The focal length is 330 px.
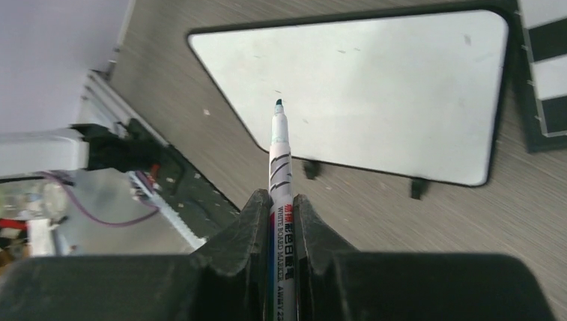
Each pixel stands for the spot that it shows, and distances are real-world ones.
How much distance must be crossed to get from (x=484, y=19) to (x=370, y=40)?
0.248 ft

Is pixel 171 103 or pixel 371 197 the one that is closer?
pixel 371 197

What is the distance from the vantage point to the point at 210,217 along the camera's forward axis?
0.588 meters

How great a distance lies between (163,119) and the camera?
65.3cm

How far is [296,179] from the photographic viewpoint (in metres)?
0.485

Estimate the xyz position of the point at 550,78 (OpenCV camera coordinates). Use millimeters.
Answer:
(254, -78, 300)

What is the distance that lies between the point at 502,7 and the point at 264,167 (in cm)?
38.0

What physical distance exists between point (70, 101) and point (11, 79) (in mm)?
126

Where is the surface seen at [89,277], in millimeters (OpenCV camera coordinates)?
(-20, 12, 34)

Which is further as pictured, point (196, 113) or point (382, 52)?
point (196, 113)

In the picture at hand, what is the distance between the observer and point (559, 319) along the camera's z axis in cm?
32.0

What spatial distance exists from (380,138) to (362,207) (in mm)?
126

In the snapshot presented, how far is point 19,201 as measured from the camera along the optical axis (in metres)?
0.816

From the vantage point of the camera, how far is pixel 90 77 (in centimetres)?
80.3

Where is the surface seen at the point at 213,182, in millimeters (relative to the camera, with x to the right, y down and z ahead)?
(-124, 40, 582)

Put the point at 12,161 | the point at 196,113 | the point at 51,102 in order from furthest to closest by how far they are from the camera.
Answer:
the point at 51,102 → the point at 196,113 → the point at 12,161

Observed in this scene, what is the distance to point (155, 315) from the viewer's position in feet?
0.103

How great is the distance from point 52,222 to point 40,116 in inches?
12.60

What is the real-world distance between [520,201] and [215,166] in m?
0.446

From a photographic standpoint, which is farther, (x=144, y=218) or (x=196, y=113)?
(x=144, y=218)

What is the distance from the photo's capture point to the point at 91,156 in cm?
53.6

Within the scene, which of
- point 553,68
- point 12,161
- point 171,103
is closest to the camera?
point 553,68

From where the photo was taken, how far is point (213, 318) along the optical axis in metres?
0.050
